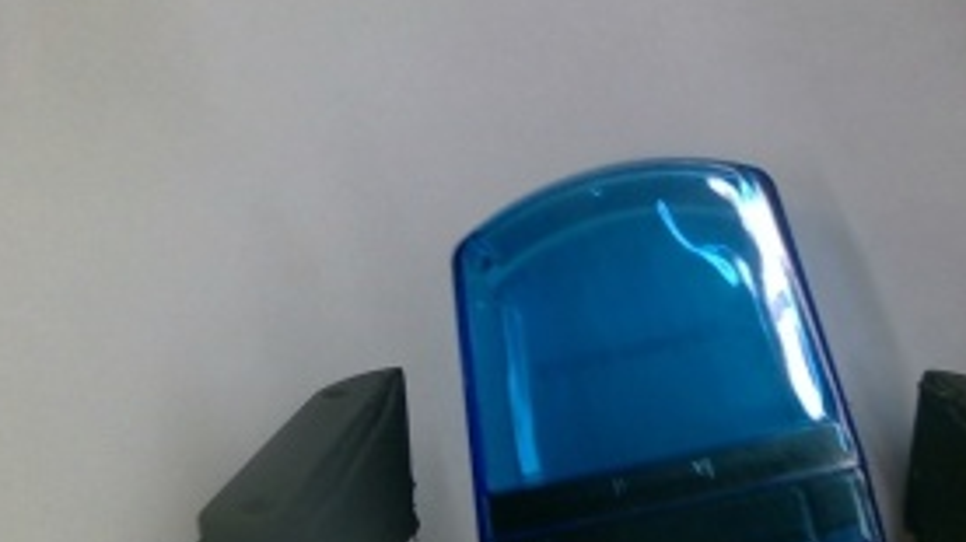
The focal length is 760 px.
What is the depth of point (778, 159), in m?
0.12
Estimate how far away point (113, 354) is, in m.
0.14
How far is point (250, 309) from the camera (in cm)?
13.7
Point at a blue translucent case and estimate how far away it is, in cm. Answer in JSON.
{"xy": [670, 463], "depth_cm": 9.5}
